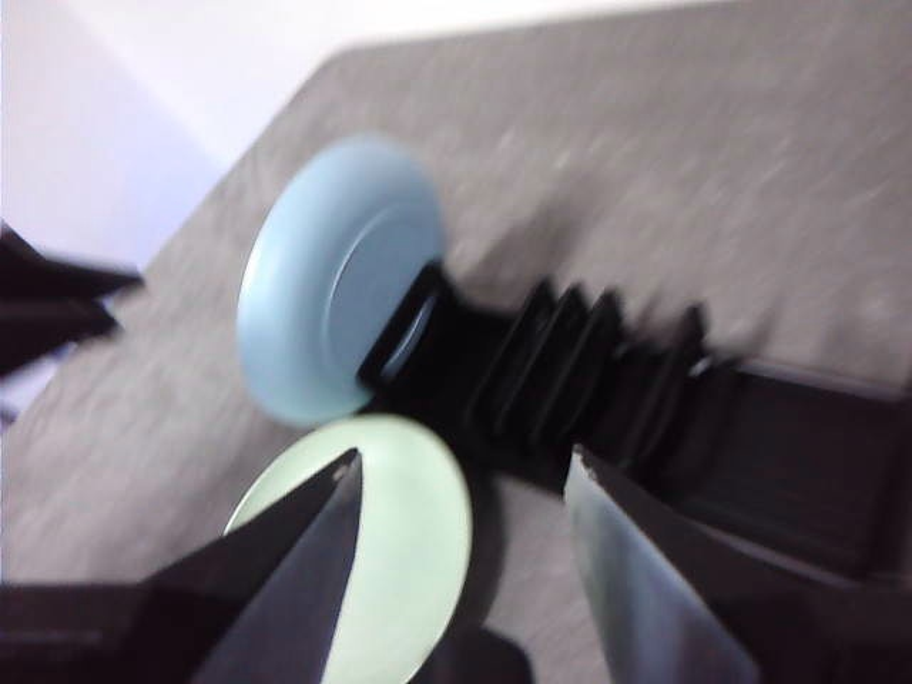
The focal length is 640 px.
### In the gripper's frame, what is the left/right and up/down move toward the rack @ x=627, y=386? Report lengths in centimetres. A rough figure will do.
Shift 10 cm to the right and 10 cm down.

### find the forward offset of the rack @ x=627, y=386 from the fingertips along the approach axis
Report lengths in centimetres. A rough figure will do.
Estimated 25 cm.

